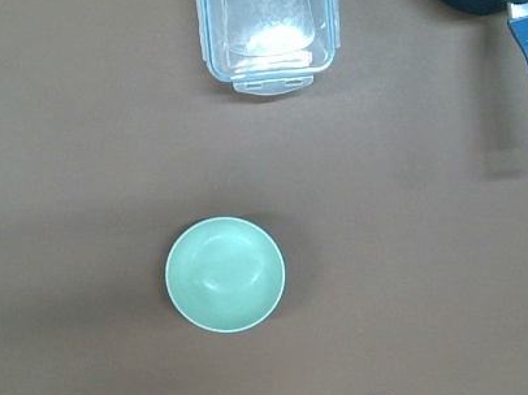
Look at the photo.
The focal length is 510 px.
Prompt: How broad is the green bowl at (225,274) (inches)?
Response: 5.5 inches

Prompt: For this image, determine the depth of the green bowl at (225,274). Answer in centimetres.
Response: 61.3 centimetres

